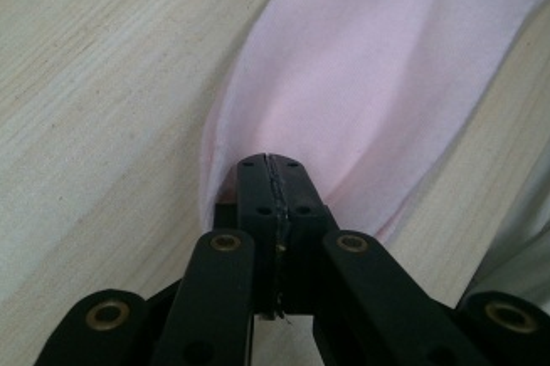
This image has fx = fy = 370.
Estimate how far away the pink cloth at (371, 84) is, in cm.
13.0
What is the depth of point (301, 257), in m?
0.077
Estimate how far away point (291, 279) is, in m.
0.078
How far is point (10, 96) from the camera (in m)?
0.116
